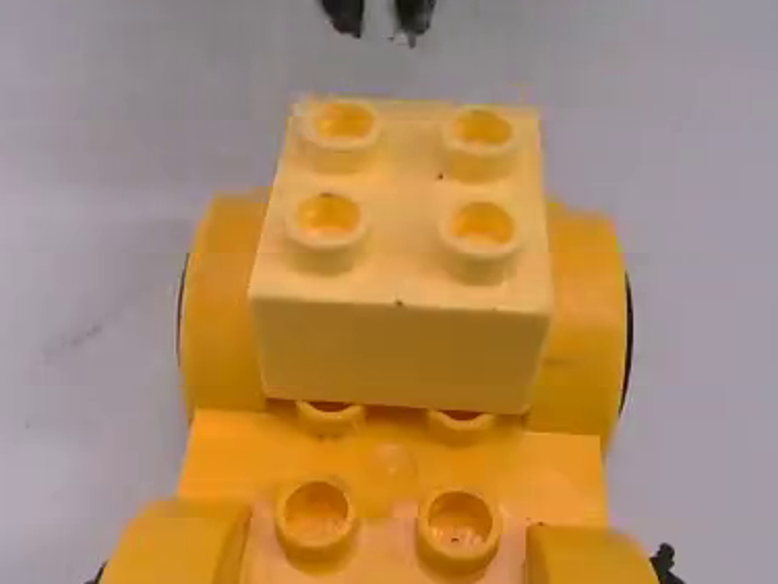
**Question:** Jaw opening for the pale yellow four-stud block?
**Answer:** 3.2 centimetres.

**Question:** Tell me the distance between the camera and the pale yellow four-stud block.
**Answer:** 9.0 centimetres.

